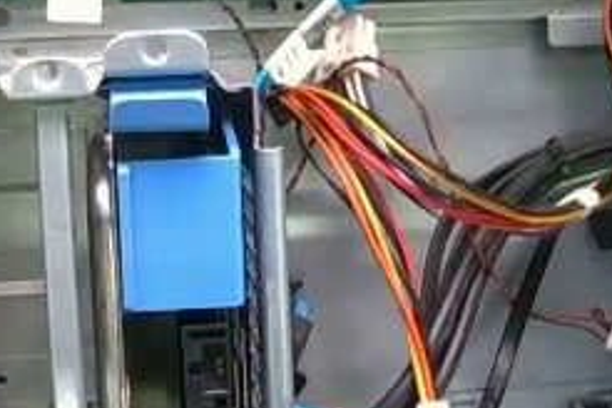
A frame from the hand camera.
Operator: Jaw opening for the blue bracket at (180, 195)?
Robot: roughly 0.021 m
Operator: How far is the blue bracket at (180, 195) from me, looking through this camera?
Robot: 0.170 m or so.
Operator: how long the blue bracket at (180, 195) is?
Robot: It's about 0.040 m long.
